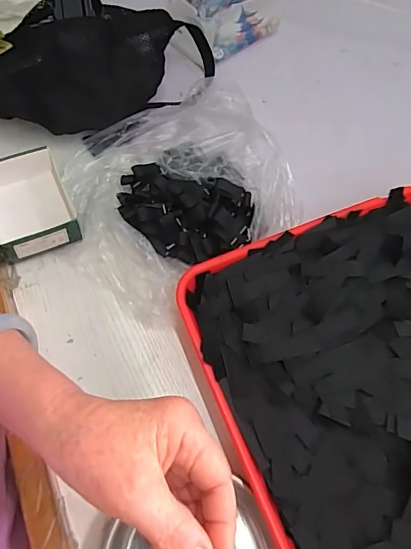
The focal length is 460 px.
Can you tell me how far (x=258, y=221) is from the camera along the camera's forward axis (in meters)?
0.46

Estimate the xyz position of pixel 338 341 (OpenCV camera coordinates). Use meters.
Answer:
(0.114, 0.054, 0.418)

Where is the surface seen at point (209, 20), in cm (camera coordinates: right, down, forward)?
(0.5, -32.2, 53.5)

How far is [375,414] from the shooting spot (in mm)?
396

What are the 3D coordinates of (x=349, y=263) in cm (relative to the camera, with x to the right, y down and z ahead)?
(13.8, -1.4, 45.5)

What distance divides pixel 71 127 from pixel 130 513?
1.280 ft

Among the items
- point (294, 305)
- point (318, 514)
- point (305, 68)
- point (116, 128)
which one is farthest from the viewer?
point (305, 68)

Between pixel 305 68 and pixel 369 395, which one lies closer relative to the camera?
pixel 369 395

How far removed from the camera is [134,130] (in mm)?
493

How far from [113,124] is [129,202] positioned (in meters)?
0.10

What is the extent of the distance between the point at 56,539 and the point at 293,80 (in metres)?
0.54

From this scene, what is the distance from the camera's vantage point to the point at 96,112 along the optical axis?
1.565ft

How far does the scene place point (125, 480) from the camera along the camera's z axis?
0.24 m

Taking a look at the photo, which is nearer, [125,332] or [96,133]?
[125,332]

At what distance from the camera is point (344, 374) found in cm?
40.9

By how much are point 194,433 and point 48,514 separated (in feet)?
0.54

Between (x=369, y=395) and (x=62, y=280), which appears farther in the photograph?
(x=62, y=280)

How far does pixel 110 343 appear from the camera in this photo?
42.9cm

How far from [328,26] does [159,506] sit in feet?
2.12

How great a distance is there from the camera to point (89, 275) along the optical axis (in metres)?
0.45

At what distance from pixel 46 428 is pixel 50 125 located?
34.7 cm

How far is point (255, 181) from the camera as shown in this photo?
47.8cm

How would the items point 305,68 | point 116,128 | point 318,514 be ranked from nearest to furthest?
1. point 318,514
2. point 116,128
3. point 305,68
